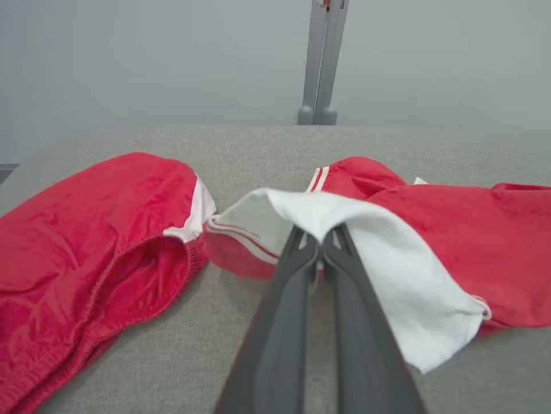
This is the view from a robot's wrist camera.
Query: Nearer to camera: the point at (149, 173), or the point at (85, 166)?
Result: point at (149, 173)
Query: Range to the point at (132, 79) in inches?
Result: 25.5
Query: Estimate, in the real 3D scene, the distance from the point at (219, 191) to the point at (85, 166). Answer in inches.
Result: 6.9
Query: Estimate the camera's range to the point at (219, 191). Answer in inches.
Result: 12.8
